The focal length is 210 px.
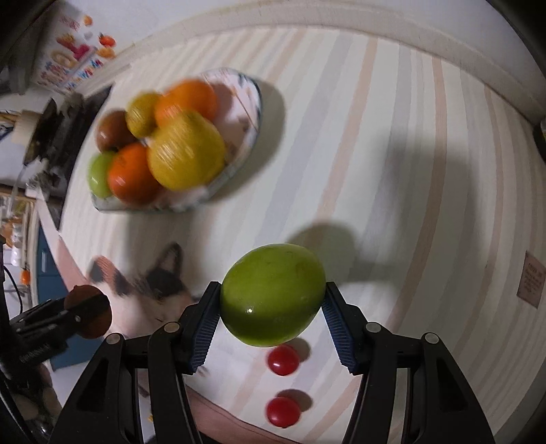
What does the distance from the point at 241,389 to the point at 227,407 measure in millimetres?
39

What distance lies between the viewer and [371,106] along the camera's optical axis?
15.2 cm

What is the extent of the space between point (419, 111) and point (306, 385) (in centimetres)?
26.8

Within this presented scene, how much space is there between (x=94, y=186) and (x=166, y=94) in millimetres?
136

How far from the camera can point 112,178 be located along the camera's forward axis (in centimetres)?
15.9

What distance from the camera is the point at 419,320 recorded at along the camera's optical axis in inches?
4.94

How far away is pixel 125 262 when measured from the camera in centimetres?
21.8

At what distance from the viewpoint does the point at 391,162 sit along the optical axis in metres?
0.144

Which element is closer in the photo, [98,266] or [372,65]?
[372,65]

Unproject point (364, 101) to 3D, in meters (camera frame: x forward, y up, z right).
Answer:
(0.154, 0.121, 0.086)

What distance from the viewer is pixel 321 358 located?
0.144m

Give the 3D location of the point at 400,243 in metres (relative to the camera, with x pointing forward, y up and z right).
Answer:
(0.138, -0.009, 0.097)

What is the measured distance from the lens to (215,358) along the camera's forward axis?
0.171m

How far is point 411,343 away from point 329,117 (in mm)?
177

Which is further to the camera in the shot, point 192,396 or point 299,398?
point 192,396

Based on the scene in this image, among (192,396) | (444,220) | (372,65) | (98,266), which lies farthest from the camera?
(98,266)

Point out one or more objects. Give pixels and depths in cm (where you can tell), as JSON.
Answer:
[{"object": "glass plate", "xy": [254, 102]}, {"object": "green apple", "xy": [273, 294], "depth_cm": 8.9}, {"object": "colourful box", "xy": [68, 51]}, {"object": "striped cloth", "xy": [392, 154], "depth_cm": 14.4}]

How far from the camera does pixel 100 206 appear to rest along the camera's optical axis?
0.691 feet
